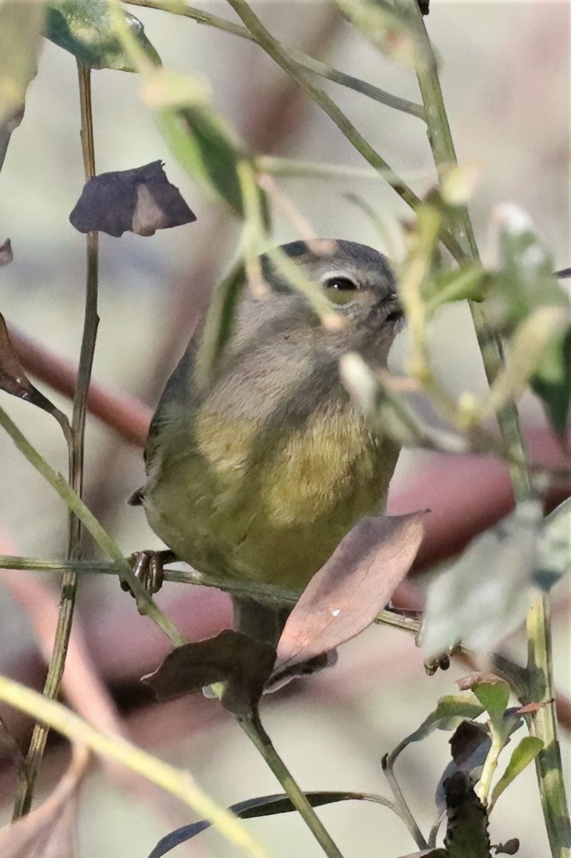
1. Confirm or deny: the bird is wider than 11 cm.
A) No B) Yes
A
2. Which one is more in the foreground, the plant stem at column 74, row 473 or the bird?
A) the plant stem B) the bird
A
